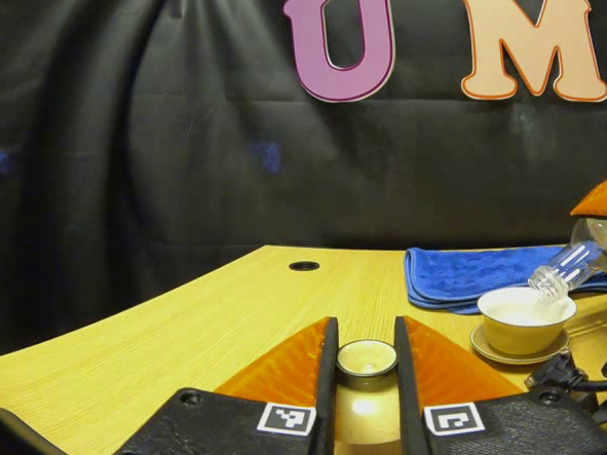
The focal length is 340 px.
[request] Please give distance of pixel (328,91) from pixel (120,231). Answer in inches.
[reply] 22.6 inches.
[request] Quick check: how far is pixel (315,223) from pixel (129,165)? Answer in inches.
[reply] 16.7 inches.
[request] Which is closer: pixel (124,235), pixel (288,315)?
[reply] Pixel (288,315).
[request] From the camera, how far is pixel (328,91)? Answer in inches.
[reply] 23.8 inches.
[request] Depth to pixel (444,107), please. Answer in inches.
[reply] 21.3 inches.
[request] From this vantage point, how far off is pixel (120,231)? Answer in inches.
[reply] 26.5 inches.
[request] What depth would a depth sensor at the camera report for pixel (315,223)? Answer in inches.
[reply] 27.5 inches.
